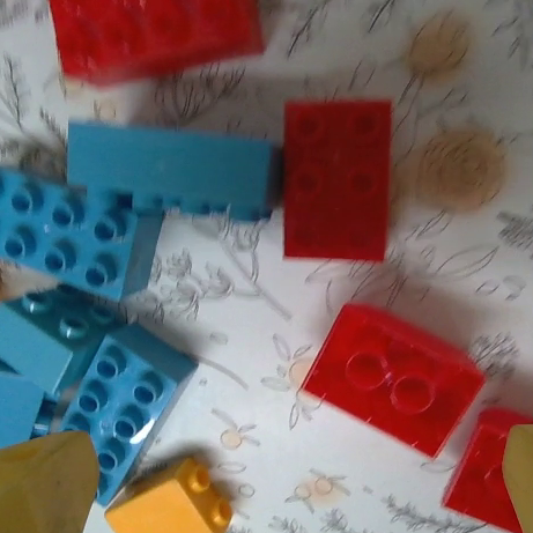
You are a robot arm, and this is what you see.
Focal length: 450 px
(1) quick one: in the image, would the blue lego near (32,222) go down or up to get to the red lego near (335,141)?
Solution: up
(2) which way should the gripper go, right or left, to give the orange lego near (174,513) more room?
Solution: right
(3) Quick one: left or right to line the gripper up with the red lego near (335,141)?
Solution: right
(4) which way does the red lego near (335,141) need to move to get to the blue lego near (32,222)? left or right?
Solution: left
(5) Will the fingertips go beyond the orange lego near (174,513) if the gripper is pushed forward 1 inch? (yes/no)
Solution: no
